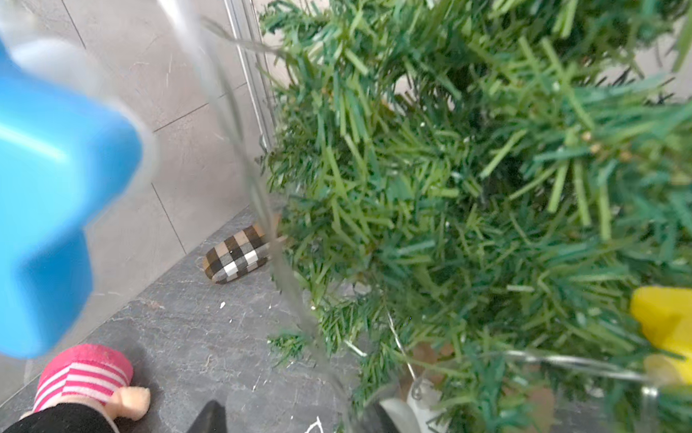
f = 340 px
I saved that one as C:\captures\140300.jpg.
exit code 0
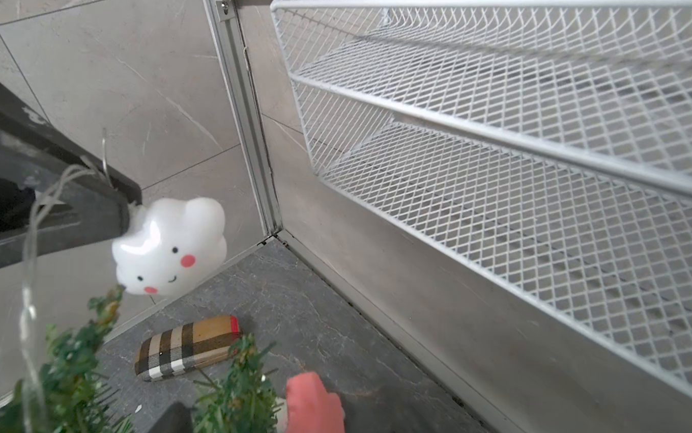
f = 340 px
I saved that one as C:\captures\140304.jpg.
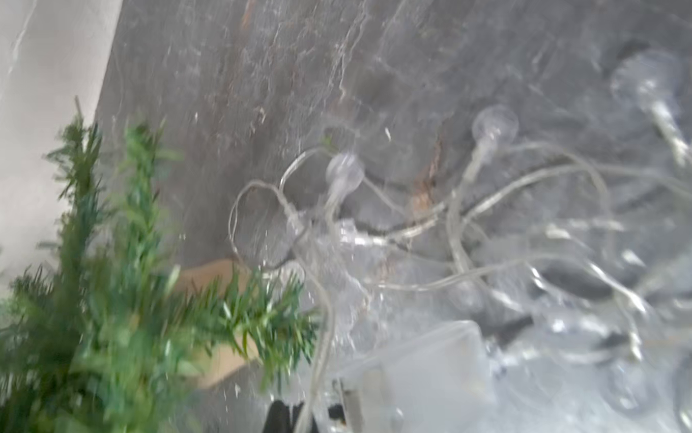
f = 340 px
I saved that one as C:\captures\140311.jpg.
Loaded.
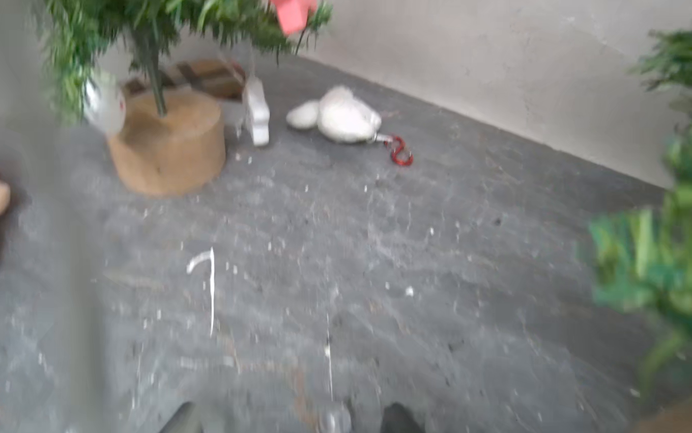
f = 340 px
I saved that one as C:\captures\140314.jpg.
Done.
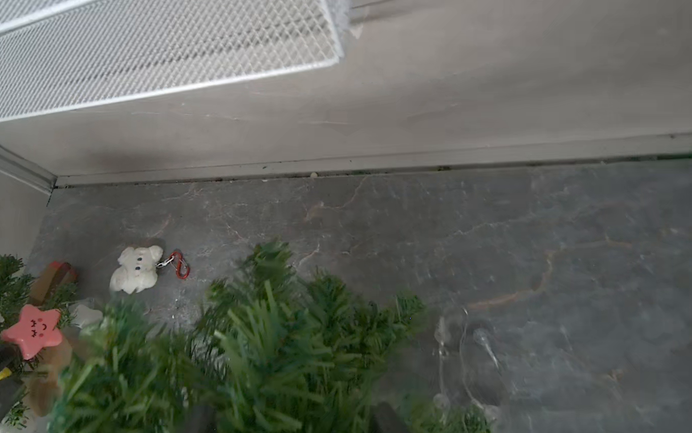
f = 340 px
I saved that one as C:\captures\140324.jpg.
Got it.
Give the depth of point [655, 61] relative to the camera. 0.347m
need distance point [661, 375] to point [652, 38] 0.285m
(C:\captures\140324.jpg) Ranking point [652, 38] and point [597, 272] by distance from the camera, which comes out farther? point [597, 272]
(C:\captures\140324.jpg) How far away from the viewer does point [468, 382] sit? 0.395m
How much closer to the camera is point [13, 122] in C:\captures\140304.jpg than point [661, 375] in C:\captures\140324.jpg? 0.259m
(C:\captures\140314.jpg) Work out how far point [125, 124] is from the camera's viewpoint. 0.275m
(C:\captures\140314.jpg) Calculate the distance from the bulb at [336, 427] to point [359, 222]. 0.156m
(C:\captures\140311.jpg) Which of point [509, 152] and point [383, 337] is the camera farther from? point [383, 337]
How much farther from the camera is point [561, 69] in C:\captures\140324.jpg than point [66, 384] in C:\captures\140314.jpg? 0.184m
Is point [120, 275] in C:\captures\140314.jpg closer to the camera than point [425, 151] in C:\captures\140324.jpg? yes
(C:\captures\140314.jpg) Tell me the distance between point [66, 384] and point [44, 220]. 0.151m
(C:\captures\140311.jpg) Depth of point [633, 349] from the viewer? 0.150m
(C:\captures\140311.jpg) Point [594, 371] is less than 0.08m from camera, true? no
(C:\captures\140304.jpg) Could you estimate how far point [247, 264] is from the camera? 0.626m
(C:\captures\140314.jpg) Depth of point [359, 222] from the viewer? 0.302m
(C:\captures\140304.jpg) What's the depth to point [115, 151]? 0.486m
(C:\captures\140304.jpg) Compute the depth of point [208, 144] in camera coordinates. 0.586m
